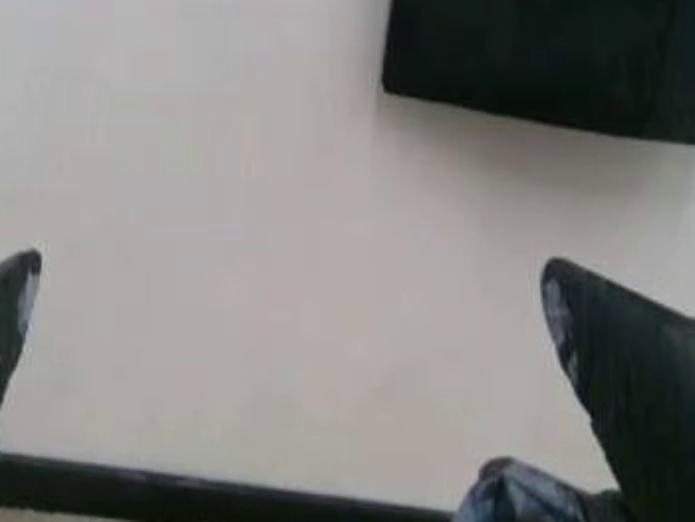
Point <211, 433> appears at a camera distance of 701 millimetres.
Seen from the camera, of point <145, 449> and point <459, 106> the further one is point <145, 449>.
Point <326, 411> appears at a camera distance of 710 millimetres.
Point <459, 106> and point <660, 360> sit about 503 millimetres from each other.
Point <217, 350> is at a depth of 669 millimetres.
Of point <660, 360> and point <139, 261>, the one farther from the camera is point <139, 261>.
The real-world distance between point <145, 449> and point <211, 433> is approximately 76 millimetres.
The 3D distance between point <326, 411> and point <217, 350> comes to 132 millimetres.
